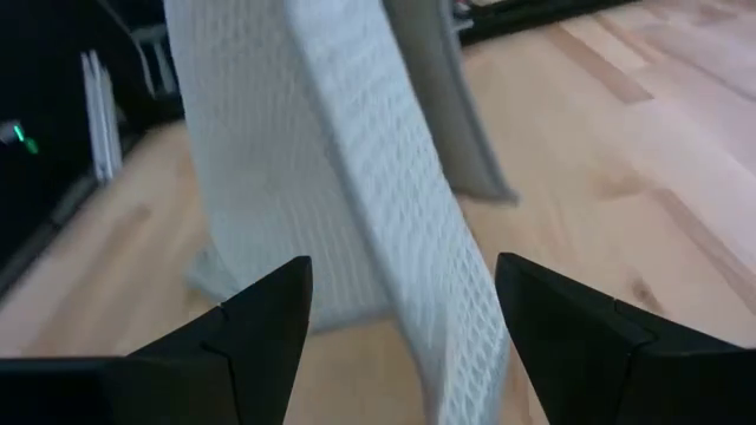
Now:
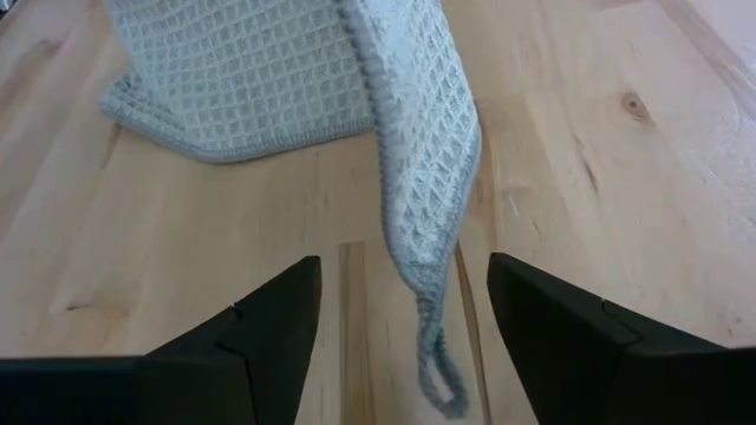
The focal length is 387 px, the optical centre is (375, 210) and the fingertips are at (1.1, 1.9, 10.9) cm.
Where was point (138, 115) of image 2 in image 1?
[211, 284]
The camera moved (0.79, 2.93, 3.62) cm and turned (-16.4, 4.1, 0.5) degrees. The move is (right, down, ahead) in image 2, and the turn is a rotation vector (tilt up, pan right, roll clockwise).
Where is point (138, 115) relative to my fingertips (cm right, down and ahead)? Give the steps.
Same point in image 1: (211, 284)
Lens distortion: small
Without the rotation = (211, 284) rotated by (16.4, -4.1, -0.5) degrees = (180, 174)
Disparity in y = 174 - 115 = 59 px
Pixels from centre = 174 - 210 = -36 px
Depth = (focal length * move down - pixels from centre * move ahead) / disparity = (387 * 2.93 - (-36) * 3.62) / 59 = (1133.91 - (-130.32)) / 59 = 1264.23 / 59 = 21.4 cm
Right of the camera ~ -13.2 cm
Down from the camera ~ -5.4 cm
Offset = (right, down, depth) - fingertips = (-13.2, -5.4, 21.4) - (1.1, 1.9, 10.9) = (-14.3, -7.3, 10.5) cm
Between the fingers? no
